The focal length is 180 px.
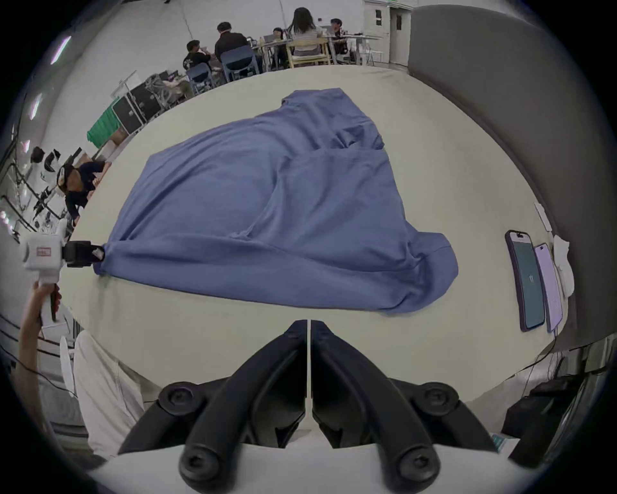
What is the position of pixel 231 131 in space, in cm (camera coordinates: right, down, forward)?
(-19.7, -29.7, 38.3)

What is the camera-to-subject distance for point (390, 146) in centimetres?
29.0

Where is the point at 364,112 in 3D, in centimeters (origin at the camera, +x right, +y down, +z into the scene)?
(13.9, -33.5, 36.0)

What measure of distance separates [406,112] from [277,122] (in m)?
0.34

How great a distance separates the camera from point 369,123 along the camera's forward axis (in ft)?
1.06

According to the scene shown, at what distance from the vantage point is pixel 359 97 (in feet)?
1.35

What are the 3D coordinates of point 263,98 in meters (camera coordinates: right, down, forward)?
(-0.154, -0.512, 0.484)

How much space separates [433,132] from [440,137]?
2.4 cm

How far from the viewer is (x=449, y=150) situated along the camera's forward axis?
27.6cm

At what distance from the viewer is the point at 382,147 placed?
29.6 cm

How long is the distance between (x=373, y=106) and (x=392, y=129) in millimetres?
135

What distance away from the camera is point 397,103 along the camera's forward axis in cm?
38.9

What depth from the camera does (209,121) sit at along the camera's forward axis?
1.532 ft

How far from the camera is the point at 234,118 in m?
0.43

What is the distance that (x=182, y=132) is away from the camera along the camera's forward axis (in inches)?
19.03
